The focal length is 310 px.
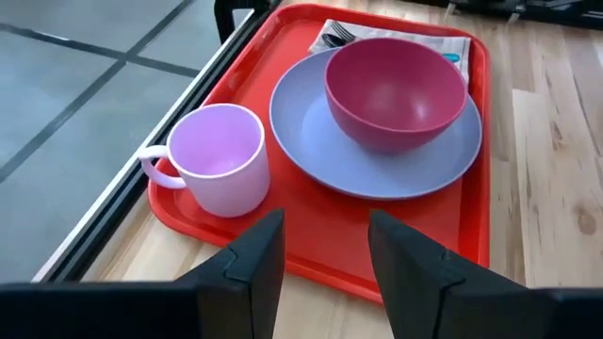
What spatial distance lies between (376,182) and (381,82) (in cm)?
13.1

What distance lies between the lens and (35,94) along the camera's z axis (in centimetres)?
174.0

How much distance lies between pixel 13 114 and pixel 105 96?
47.4 centimetres

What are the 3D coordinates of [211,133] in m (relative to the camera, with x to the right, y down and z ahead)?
(-0.091, -0.039, 0.303)

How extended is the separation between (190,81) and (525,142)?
1765mm

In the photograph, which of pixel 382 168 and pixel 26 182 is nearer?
pixel 382 168

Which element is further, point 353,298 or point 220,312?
point 353,298

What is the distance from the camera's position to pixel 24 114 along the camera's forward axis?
5.409 feet

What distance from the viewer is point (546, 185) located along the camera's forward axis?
34.8 cm

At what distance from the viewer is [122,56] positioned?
6.411ft

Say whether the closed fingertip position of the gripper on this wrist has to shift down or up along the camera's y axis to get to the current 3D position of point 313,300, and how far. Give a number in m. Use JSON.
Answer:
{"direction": "down", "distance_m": 0.099}

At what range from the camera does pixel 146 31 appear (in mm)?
2105

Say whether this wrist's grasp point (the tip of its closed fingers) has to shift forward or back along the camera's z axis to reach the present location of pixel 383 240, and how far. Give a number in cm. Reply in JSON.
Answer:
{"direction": "back", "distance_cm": 2.1}

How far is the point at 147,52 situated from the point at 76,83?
451 mm

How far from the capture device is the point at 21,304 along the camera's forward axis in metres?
0.035

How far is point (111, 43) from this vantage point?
2.031 m

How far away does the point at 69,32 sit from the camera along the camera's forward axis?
212.4 centimetres

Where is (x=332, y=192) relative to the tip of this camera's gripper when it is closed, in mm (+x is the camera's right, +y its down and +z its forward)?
(22, 3, 232)

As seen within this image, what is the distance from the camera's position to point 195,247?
1.018ft

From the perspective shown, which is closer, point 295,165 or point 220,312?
point 220,312

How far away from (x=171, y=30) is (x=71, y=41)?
677 mm

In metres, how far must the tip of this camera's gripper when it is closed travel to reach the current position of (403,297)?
0.038

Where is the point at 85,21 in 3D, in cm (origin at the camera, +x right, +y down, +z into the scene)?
(-159.1, -110.5, 220.4)

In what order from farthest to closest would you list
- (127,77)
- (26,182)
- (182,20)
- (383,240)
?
1. (182,20)
2. (127,77)
3. (26,182)
4. (383,240)

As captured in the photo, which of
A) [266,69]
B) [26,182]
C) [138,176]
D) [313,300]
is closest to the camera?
[313,300]

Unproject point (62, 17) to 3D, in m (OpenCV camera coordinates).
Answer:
(-1.785, -1.151, 2.242)

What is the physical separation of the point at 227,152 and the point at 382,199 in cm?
16.7
